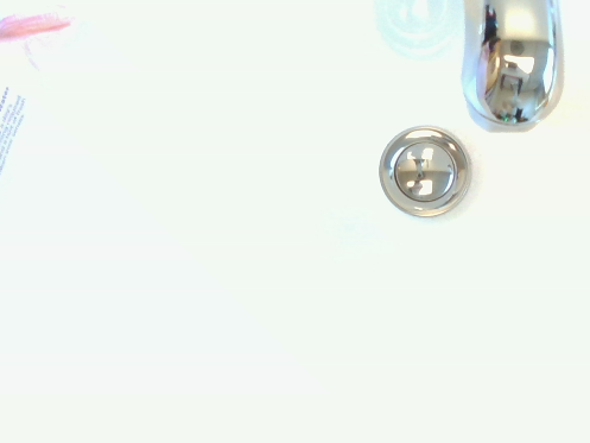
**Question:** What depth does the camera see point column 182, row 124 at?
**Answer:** approximately 0.460 m

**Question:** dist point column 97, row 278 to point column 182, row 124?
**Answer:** approximately 0.111 m

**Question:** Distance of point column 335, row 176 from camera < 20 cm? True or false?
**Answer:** false

